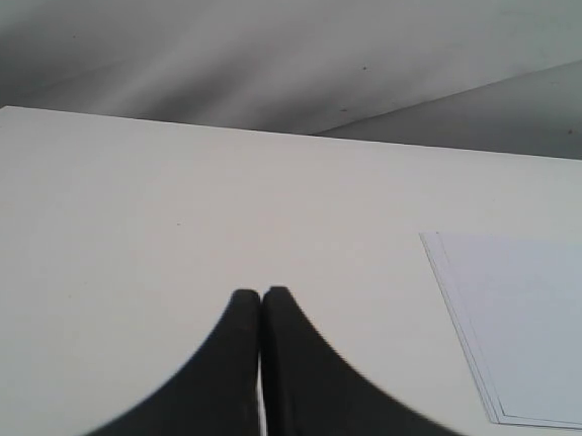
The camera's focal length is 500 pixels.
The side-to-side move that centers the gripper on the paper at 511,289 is 21.4 centimeters to the right.
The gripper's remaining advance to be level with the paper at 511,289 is 27.3 centimeters.
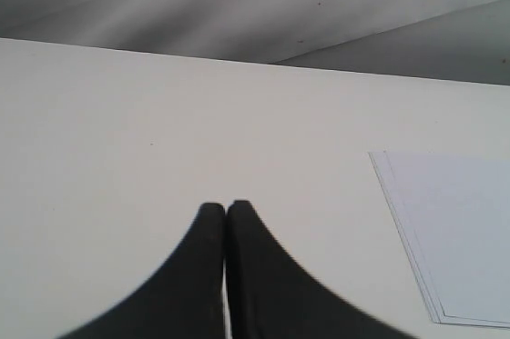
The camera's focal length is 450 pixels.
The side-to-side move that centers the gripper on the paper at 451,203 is 21.3 centimeters to the right.
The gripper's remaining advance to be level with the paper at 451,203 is 27.3 centimeters.
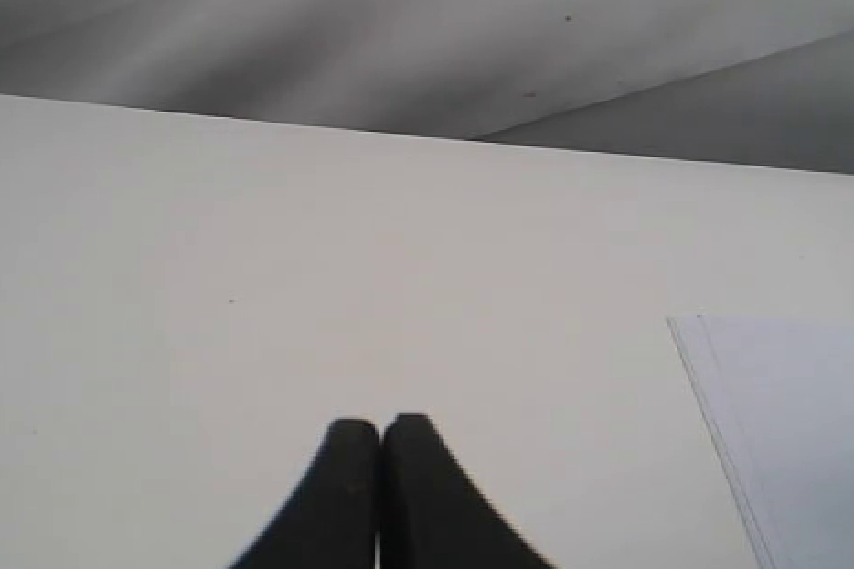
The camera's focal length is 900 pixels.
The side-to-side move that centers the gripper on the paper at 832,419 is 21.4 centimeters to the right.
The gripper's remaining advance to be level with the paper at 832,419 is 27.3 centimeters.
